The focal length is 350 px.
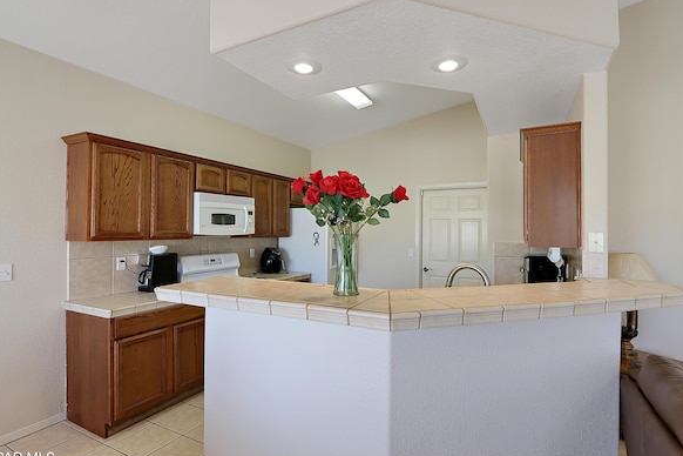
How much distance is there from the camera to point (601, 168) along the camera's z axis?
1.81 m

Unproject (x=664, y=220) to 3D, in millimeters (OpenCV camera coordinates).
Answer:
(2677, -62, 2812)

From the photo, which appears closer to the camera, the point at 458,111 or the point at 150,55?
the point at 150,55

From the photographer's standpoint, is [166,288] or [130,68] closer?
[166,288]

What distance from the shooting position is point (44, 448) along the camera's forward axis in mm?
2255

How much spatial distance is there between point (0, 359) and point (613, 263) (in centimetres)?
424

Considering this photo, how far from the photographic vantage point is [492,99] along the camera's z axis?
2298 millimetres

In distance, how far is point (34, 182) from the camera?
2.43 metres

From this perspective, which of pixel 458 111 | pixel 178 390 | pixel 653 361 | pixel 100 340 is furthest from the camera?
pixel 458 111

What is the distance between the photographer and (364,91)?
3775mm

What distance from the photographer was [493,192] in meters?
3.51

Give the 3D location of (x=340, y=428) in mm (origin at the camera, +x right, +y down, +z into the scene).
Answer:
(0, 735, 1270)

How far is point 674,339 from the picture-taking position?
2779 millimetres

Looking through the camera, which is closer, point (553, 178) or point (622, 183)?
point (553, 178)

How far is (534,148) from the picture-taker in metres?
2.02

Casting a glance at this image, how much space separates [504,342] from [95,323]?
2.55 m

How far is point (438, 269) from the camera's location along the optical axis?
4.50 metres

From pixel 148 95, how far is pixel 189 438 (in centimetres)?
275

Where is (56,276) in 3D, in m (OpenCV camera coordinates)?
(-2.05, 0.35, 2.54)

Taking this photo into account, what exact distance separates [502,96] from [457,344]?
1722mm

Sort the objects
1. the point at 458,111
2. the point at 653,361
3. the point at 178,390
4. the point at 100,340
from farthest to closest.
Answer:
the point at 458,111
the point at 178,390
the point at 100,340
the point at 653,361

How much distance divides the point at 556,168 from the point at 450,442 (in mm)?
1574

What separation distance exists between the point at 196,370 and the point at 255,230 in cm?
154
